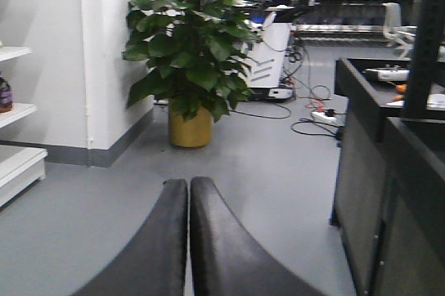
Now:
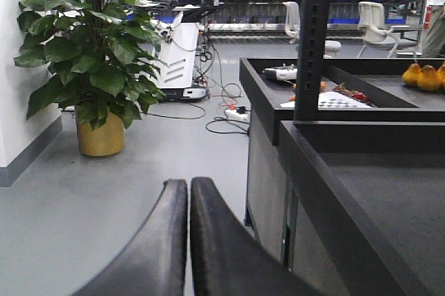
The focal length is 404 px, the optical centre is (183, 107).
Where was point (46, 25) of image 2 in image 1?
[151, 23]
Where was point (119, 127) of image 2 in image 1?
[208, 121]
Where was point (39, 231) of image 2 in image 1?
[135, 208]
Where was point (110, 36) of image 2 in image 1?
[208, 34]
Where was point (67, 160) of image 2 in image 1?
[158, 148]
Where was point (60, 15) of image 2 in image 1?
[163, 14]
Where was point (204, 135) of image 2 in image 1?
[289, 135]
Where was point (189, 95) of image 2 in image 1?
[274, 95]
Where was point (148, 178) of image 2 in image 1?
[234, 172]
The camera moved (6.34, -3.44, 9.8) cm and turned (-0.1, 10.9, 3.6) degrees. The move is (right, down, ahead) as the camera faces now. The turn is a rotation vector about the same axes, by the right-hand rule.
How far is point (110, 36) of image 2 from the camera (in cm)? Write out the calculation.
Match in image 1: (208, 34)
Lens distortion: small
Without the rotation = (208, 34) rotated by (0.1, -10.9, -3.6) degrees = (126, 34)
Shift in x = 126 - 110 = 16 px
Pixels from centre = 126 - 183 = -57 px
Depth = (focal length × move right - pixels from centre × move ahead) / shift = (404 × 6.34 - (-57) × 9.8) / 16 = (2561.36 - (-558.6)) / 16 = 3119.96 / 16 = 195.0 cm
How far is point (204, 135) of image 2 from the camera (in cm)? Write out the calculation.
Match in image 1: (289, 135)
Lens distortion: small
Without the rotation = (289, 135) rotated by (0.1, -10.9, -3.6) degrees = (211, 129)
Shift in x = 211 - 204 = 7 px, too small to triangulate
Depth by eye ≈ 300.6 cm
